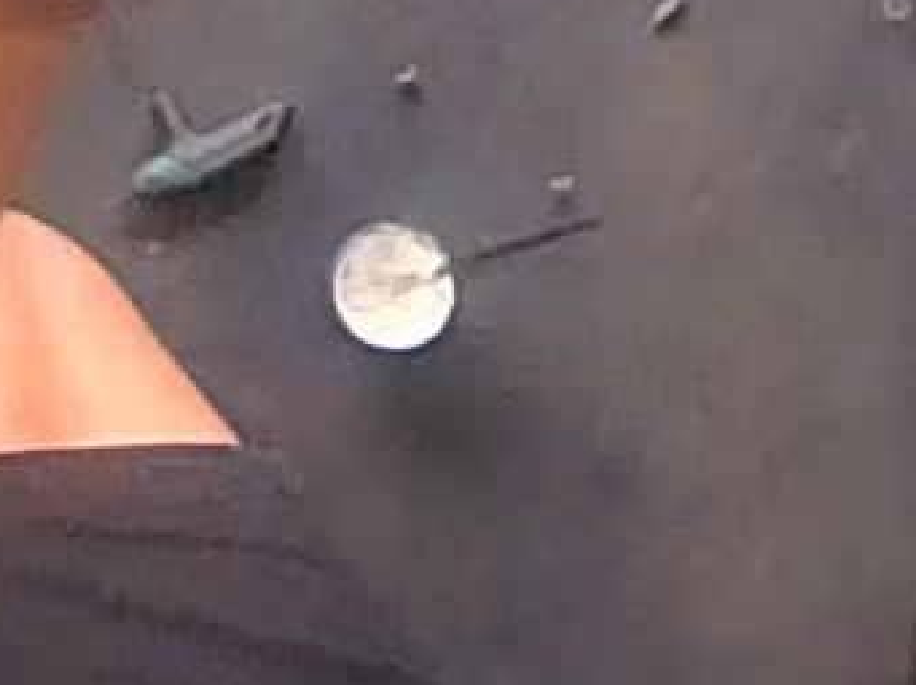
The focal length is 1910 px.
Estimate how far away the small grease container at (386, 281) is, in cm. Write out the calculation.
Edges: (393, 222), (393, 355)
True size ≈ 6.0 cm
Size in pixels = 355 − 222 = 133 px
Distance = focal length × true size ÷ size in pixels = 1910 × 6.0 ÷ 133 = 86.2 cm
